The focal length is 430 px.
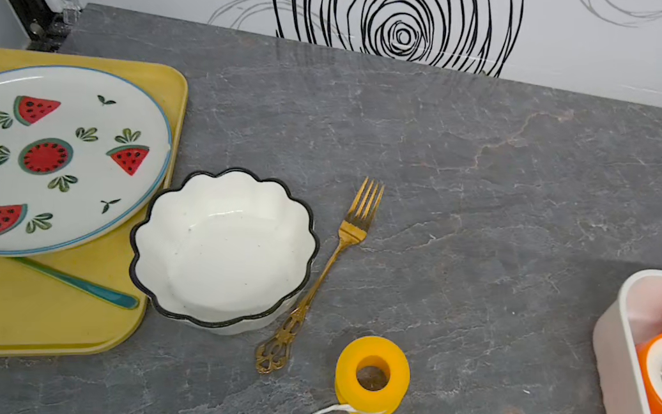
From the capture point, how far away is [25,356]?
0.348 metres

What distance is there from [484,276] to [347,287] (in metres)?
0.136

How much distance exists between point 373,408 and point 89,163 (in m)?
0.333

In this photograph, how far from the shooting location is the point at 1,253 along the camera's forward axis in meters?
0.376

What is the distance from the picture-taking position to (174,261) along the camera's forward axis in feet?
1.279

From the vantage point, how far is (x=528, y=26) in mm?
570

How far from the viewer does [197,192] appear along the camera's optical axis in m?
0.404

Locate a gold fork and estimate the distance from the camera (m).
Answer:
(326, 271), 0.395 m

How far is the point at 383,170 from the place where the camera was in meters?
0.477

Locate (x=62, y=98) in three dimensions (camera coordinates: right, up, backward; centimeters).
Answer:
(-25.4, 9.3, -49.3)

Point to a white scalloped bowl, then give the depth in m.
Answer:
(223, 250), 0.397 m

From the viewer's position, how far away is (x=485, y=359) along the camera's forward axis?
35.0 cm

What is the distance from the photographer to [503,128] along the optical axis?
531 mm

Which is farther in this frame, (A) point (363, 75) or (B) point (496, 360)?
(A) point (363, 75)

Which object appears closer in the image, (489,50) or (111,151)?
(111,151)

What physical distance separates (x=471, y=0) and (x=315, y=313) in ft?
1.391

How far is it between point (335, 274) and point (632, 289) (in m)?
0.267

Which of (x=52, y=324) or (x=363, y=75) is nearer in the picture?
(x=52, y=324)

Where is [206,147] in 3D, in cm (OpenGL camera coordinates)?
(-12.2, 5.2, -48.2)
